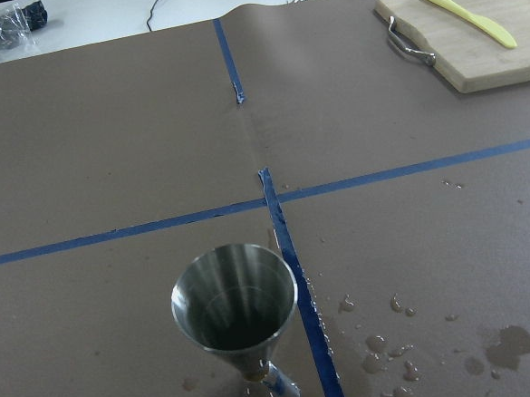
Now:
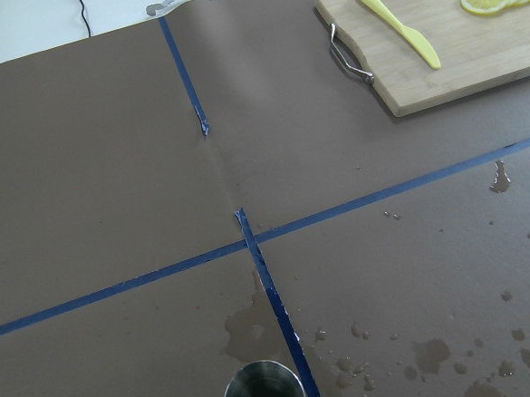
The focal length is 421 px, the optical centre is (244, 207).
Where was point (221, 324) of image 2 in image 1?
hidden
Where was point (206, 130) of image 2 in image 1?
[240, 100]
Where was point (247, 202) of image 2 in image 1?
[274, 163]
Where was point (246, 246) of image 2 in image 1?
[266, 204]
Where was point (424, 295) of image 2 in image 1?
[496, 271]
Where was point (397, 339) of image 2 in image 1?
[455, 320]
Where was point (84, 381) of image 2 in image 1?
[41, 326]
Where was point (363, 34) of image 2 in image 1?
[425, 22]
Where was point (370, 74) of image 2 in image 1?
[431, 54]
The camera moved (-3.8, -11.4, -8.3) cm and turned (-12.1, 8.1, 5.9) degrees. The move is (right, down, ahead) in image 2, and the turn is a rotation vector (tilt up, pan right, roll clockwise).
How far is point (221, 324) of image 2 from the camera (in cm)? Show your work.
Same point in image 1: hidden, so can't triangulate
Depth by eye ≈ 38.6 cm
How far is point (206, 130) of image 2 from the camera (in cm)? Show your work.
Same point in image 1: (240, 100)
Lens distortion: small
Without the rotation = (240, 100) rotated by (12.1, -8.1, -5.9) degrees = (160, 0)
Shift in y = 0 − 130 = -130 px
Pixels from centre = 0 − 207 = -207 px
Depth = (focal length × move down − pixels from centre × move ahead) / shift = (421 × (-11.4) − (-207) × (-8.3)) / (-130) = (-4799.4 − 1718.1) / (-130) = -6517.5 / (-130) = 50.1 cm
